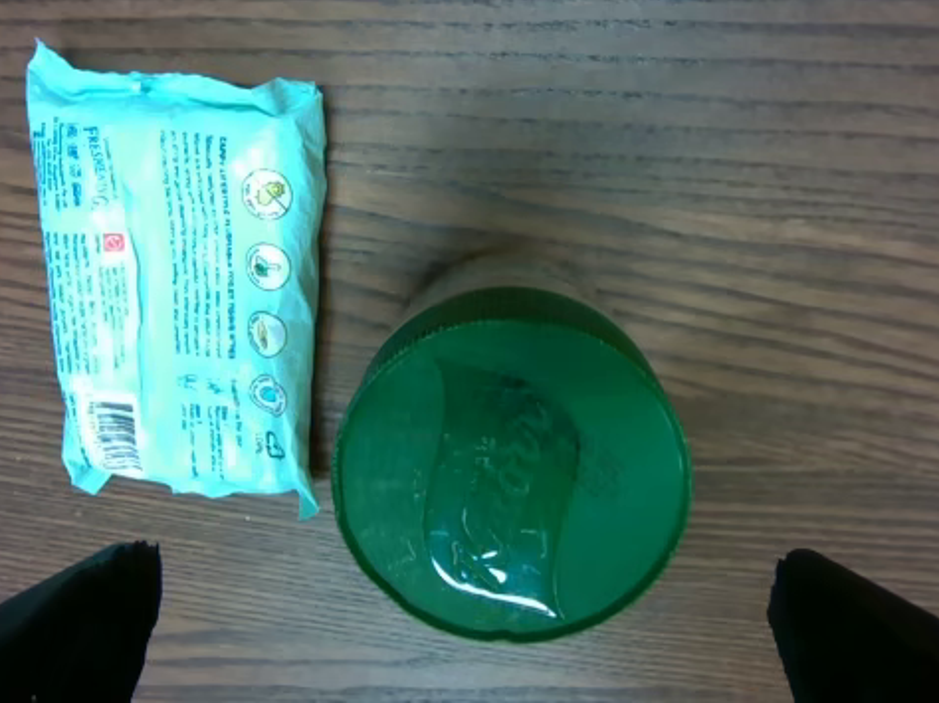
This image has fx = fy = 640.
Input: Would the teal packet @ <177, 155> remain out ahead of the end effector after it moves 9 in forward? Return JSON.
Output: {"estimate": false}
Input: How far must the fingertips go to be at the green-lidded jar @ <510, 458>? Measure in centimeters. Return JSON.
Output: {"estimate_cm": 2}
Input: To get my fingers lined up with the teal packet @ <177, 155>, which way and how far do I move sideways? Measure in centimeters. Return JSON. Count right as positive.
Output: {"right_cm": -7}
